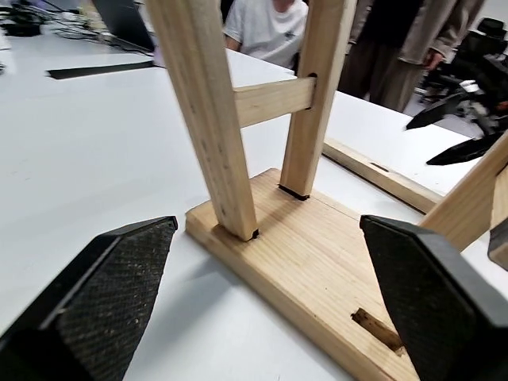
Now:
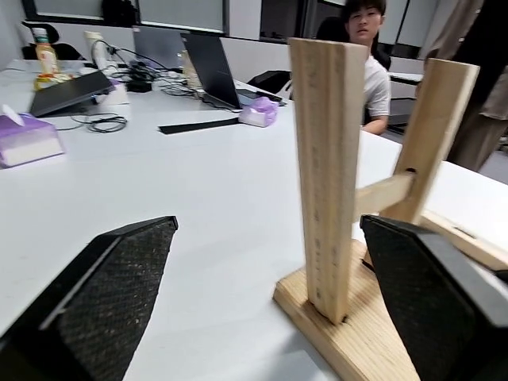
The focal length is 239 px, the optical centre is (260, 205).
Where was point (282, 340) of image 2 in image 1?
[193, 266]
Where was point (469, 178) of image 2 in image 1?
[385, 113]
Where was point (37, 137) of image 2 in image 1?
out of view
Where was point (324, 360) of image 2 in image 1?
[237, 277]
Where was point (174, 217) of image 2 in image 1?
on the gripper
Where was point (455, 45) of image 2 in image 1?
out of view
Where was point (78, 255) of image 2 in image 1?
on the gripper
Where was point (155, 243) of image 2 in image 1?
on the gripper
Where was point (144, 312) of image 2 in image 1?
on the gripper
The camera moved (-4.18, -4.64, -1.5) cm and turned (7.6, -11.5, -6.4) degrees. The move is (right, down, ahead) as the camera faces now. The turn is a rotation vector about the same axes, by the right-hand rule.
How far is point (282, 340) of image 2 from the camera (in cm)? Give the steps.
In image 1: (193, 266)
Lens distortion: small
Corrected for the turn = (193, 266) rotated by (-7.6, 11.5, 6.4) degrees = (233, 293)
Parallax in x = 233 − 282 = -49 px
Pixels from centre = 233 − 260 = -27 px
Depth = (focal length × move right − pixels from centre × move ahead) / parallax = (239 × (-4.18) − (-27) × (-1.5)) / (-49) = (-999.02 − 40.5) / (-49) = -1039.52 / (-49) = 21.2 cm
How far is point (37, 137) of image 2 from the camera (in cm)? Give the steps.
In image 1: out of view, so can't triangulate
Estimated depth ≈ 43.5 cm
